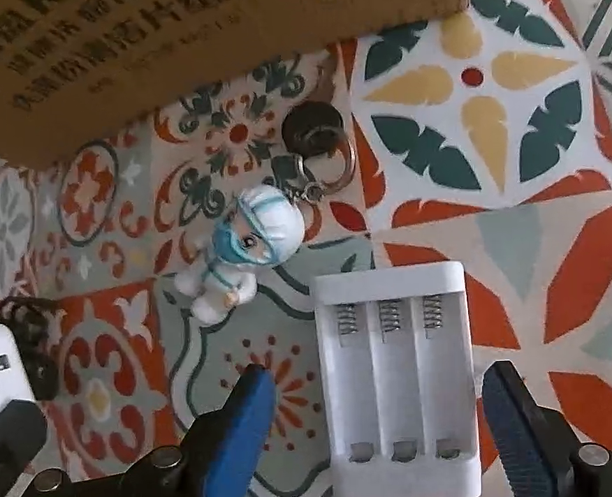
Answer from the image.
Is it the case that pixel (396, 122) is closer to the camera than pixel (167, 470)? Return a boolean.
false

Say which is more distant from the camera: pixel (573, 137) or pixel (182, 317).
pixel (182, 317)

What's the difference between how far pixel (105, 173) is and how far pixel (383, 481) is from the camera?
~7.5 cm

I'm checking: pixel (409, 119) further than 6 cm from the camera? Return a boolean.
true

